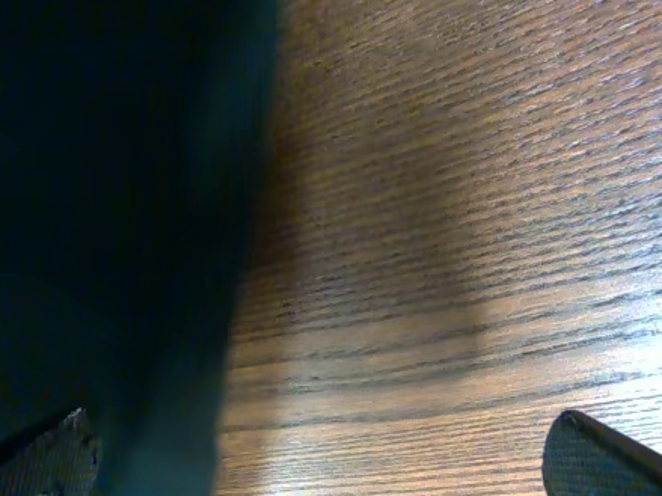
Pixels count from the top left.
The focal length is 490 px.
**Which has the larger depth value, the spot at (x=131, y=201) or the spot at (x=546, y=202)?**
The spot at (x=131, y=201).

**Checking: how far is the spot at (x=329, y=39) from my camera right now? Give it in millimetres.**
114 millimetres.

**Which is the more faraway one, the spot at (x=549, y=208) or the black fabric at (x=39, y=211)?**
The black fabric at (x=39, y=211).

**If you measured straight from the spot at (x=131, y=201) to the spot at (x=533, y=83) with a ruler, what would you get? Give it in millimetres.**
112 millimetres.

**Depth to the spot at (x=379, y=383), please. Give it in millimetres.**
131 millimetres.

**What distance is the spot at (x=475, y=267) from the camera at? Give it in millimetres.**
117 millimetres.

